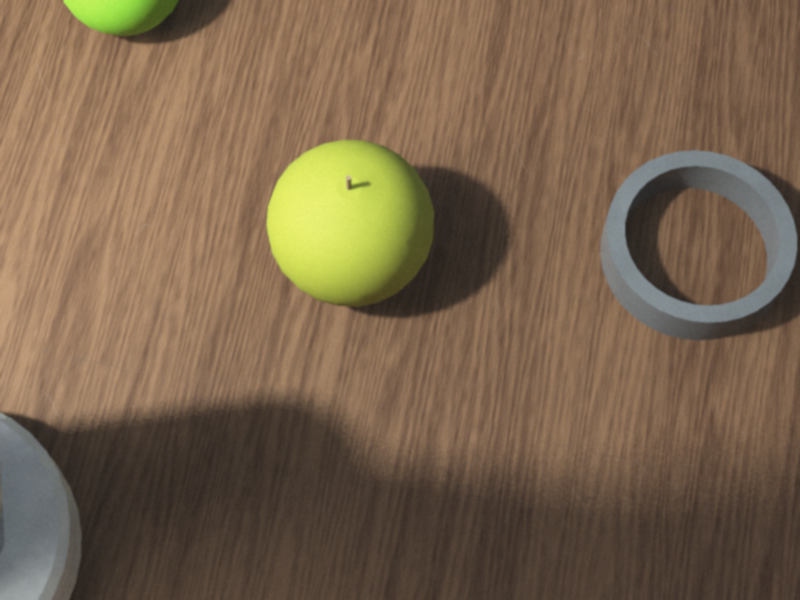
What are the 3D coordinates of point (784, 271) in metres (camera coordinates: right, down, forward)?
(0.187, -0.014, 0.705)

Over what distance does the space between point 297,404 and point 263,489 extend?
4.5cm

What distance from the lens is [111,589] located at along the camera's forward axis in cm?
66.6

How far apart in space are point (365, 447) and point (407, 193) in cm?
12.4

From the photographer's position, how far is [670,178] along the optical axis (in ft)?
2.415

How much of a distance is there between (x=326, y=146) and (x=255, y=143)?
0.084m

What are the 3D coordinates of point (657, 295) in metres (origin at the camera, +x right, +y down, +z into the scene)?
(0.125, -0.002, 0.700)

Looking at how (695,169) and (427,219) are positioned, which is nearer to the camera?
(427,219)

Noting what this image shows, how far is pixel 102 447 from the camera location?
0.693 metres

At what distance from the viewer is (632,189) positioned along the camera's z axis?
722 millimetres

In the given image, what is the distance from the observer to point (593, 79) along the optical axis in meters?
0.774

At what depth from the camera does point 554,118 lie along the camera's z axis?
76.5 centimetres

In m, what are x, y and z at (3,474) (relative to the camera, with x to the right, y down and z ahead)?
(-0.178, 0.079, 0.651)

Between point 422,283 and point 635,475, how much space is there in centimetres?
14.2

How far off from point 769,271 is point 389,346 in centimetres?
19.3

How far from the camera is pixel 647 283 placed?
0.702 meters

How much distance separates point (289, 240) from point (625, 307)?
0.174 m

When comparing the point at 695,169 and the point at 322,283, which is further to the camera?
the point at 695,169

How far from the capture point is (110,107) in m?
0.765

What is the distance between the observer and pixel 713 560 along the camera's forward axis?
0.674m

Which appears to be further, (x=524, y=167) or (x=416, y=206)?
(x=524, y=167)
